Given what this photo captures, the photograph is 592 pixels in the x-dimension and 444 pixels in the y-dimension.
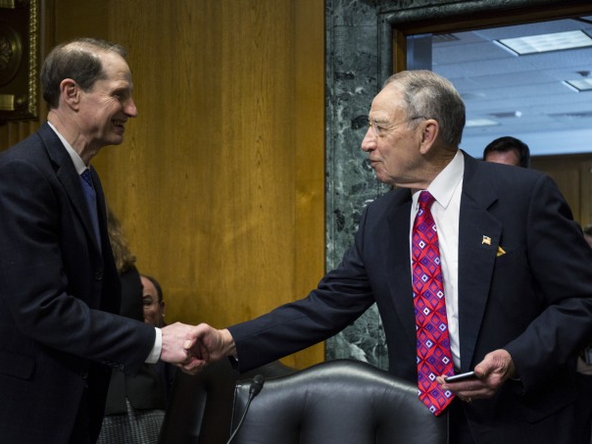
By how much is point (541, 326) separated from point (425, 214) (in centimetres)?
47

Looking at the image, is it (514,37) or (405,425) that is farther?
(514,37)

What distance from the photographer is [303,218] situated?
4567 mm

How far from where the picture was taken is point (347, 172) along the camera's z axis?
446 cm

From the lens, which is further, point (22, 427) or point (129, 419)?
point (129, 419)

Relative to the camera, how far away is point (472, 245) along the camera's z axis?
2568mm

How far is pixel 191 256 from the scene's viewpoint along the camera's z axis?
490cm

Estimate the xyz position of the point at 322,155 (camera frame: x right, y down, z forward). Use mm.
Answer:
(126, -312, 4517)

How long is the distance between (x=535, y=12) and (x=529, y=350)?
2.17 m

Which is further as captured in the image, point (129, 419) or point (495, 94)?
point (495, 94)

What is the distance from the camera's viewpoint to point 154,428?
392 cm

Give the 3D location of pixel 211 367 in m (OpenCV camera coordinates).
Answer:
(-0.29, 0.49, 3.28)

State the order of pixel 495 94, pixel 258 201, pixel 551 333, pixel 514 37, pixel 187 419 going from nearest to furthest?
pixel 551 333, pixel 187 419, pixel 258 201, pixel 514 37, pixel 495 94

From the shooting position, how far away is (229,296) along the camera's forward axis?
4779 millimetres

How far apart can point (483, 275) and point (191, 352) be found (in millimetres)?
919

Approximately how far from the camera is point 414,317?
266 cm

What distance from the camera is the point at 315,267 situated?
4532 millimetres

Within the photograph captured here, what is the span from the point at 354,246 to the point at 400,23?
1663 mm

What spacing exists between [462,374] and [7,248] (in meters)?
1.18

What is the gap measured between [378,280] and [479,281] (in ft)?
1.21

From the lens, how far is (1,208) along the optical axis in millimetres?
2473

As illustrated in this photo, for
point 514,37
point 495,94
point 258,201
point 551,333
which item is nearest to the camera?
point 551,333

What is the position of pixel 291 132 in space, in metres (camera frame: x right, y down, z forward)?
(-0.02, -0.43, 4.61)
